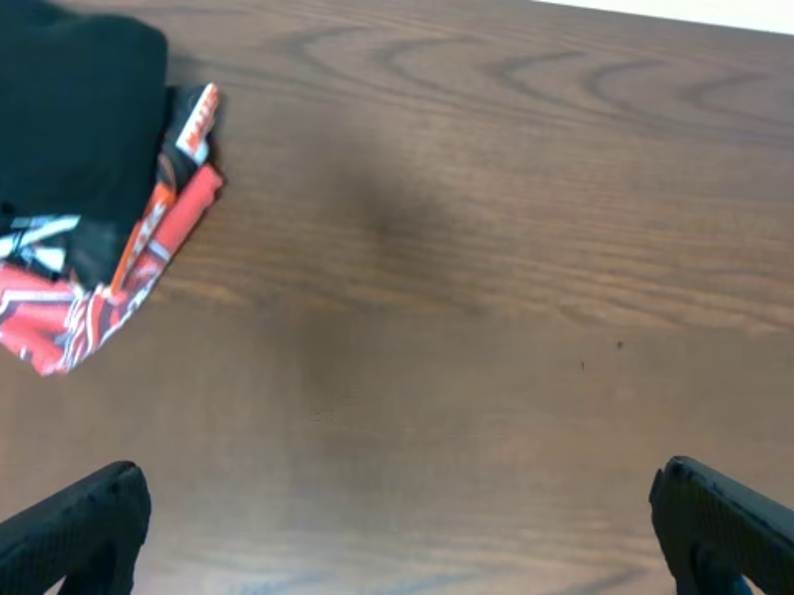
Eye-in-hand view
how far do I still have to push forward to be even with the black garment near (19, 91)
Around 10.6 inches.
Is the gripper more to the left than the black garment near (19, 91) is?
No.
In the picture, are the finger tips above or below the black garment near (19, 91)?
Below.
